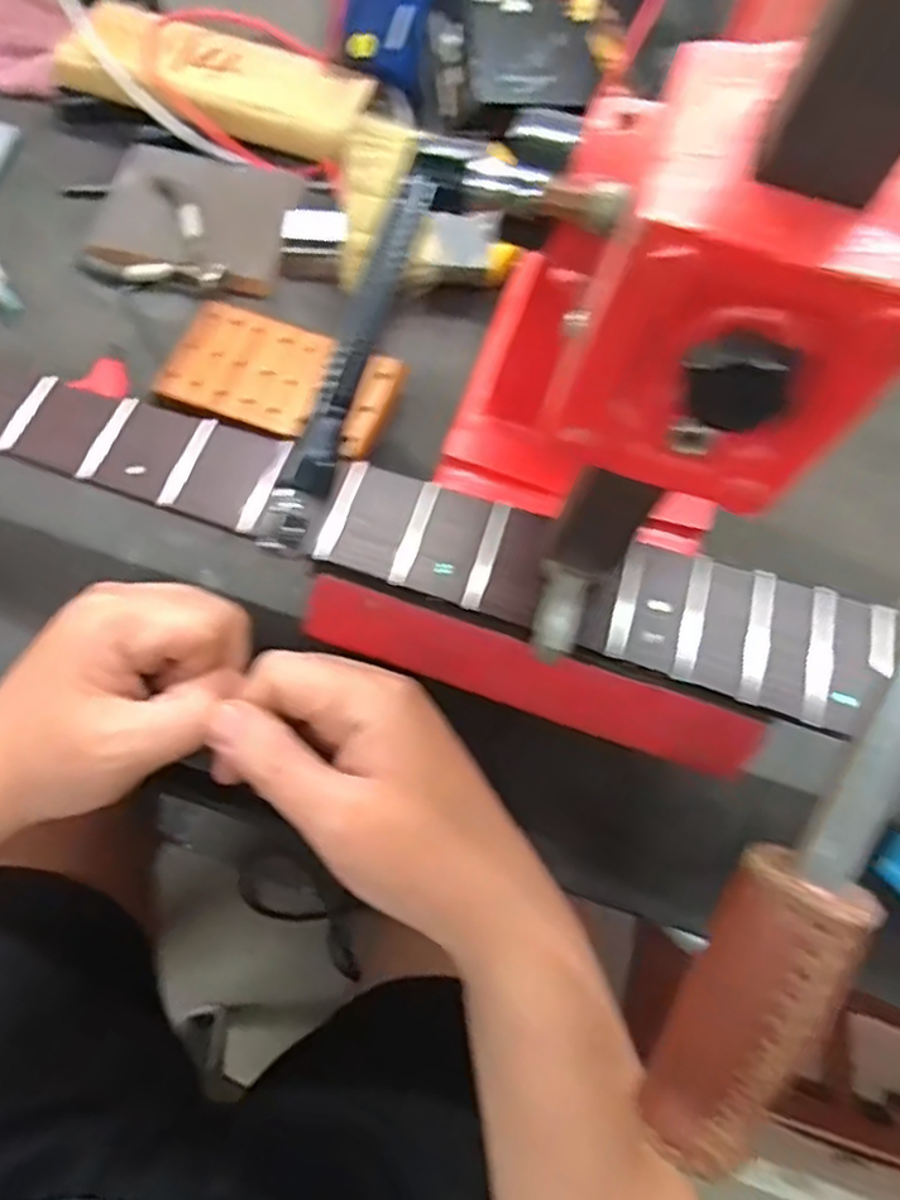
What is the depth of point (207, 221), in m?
0.509
